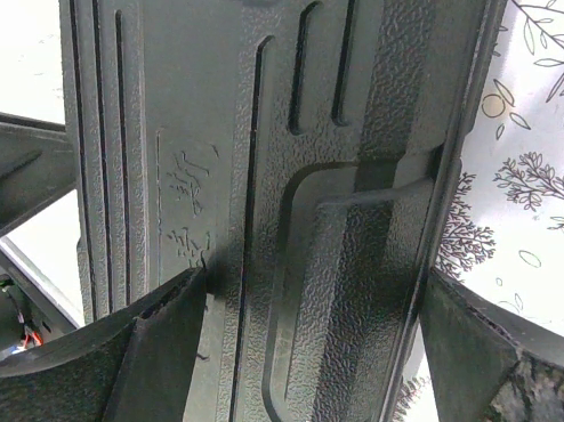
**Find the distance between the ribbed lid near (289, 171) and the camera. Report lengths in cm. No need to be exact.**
Around 11 cm.

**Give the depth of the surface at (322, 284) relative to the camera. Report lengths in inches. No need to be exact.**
Its depth is about 4 in.

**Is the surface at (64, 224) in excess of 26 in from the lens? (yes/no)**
no

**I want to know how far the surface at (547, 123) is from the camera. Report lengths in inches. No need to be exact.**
Somewhere near 5 in.

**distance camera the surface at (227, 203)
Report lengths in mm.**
Around 133 mm.

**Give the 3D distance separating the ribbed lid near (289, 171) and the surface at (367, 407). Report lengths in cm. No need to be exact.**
Looks like 8 cm.

